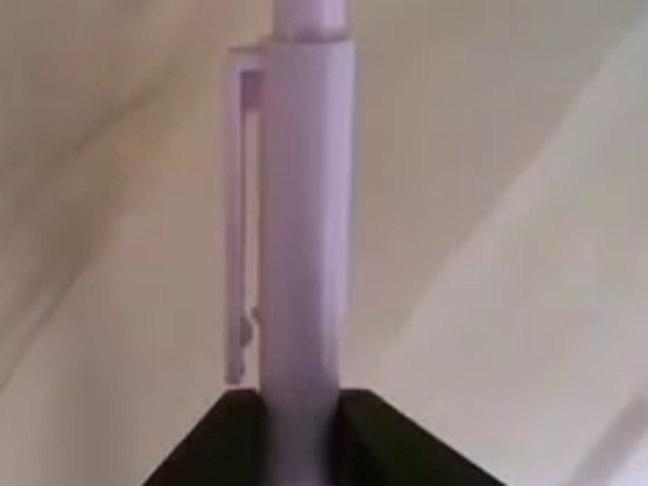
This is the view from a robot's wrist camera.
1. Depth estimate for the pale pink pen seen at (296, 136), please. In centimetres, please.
10.4 centimetres.
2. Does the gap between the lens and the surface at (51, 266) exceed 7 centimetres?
Yes.
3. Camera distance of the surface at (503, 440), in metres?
0.159 metres.
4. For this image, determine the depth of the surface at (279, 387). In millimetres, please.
108 millimetres.
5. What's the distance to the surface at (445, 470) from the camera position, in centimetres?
8.3 centimetres.
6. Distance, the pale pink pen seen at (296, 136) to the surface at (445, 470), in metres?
0.042 metres.
